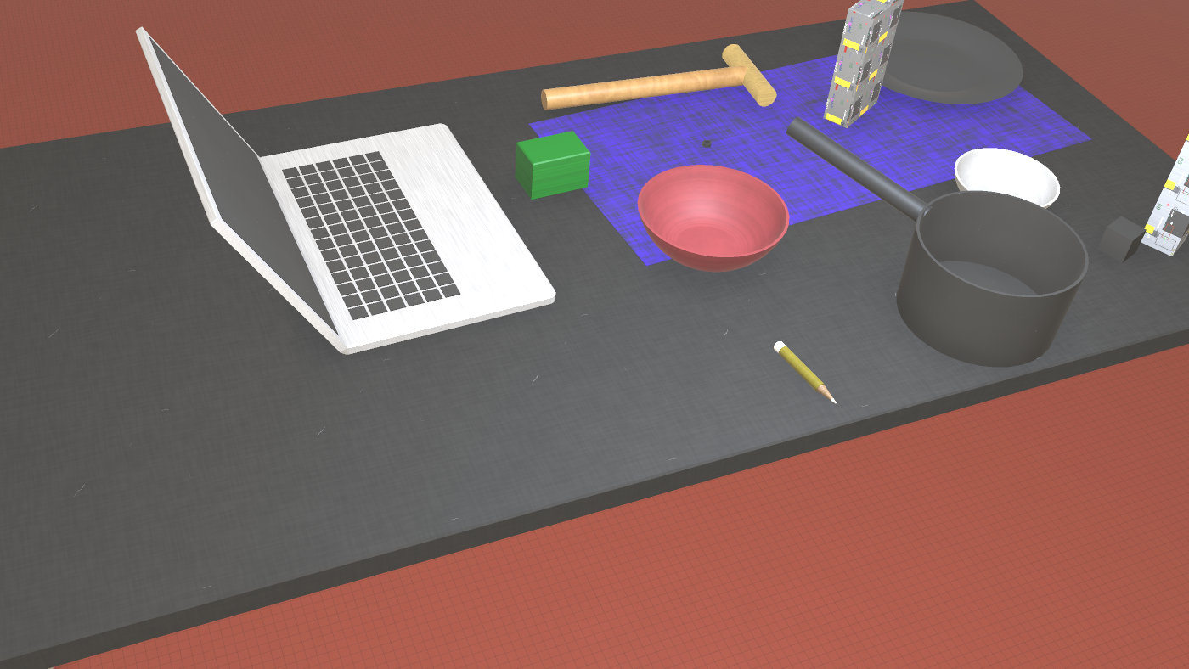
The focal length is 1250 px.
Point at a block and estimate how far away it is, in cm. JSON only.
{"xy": [552, 165], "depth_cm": 137.4}
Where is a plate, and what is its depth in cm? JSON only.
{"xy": [949, 61], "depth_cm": 168.5}
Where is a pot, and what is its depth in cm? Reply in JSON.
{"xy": [980, 255], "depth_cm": 135.6}
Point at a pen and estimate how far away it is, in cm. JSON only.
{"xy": [802, 369], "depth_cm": 121.1}
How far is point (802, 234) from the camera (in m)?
1.386
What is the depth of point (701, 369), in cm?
121.5
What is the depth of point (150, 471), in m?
1.072
